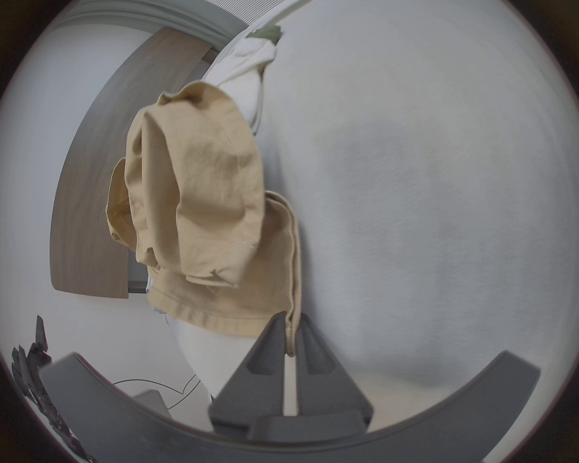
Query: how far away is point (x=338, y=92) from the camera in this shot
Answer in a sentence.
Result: From where the picture was taken, point (x=338, y=92) is about 8.0 cm away.
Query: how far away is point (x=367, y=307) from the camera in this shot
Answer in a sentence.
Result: From where the picture was taken, point (x=367, y=307) is about 6.0 cm away.
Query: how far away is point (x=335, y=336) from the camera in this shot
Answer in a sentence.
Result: From where the picture was taken, point (x=335, y=336) is about 6.9 cm away.
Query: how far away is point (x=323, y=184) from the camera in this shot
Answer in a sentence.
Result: From where the picture was taken, point (x=323, y=184) is about 8.0 cm away.
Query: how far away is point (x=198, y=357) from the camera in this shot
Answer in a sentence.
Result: From where the picture was taken, point (x=198, y=357) is about 16.9 cm away.
